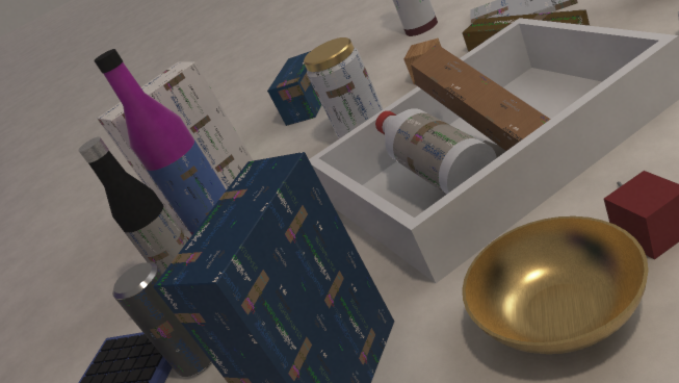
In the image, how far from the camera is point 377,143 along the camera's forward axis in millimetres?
879

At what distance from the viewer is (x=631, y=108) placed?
721 mm

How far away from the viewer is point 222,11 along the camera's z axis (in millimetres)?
2230

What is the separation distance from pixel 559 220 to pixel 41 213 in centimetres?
112.4

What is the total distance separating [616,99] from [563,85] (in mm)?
179

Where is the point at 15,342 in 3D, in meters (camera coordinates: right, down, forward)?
(-0.482, 0.225, 0.947)

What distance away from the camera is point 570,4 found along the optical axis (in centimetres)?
108.2

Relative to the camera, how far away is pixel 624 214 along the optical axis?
22.79 inches

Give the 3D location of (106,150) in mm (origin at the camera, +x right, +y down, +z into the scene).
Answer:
(-280, -49, 773)

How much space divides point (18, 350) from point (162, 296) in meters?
0.584

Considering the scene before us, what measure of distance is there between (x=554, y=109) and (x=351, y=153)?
0.885 feet

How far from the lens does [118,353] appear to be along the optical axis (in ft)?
2.565

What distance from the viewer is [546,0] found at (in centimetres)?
111.7

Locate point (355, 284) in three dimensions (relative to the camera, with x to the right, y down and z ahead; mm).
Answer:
(14, 86, 592)

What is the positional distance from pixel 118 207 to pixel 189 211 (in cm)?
11.0

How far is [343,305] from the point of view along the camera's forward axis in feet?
1.873

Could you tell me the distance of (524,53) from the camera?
0.945m
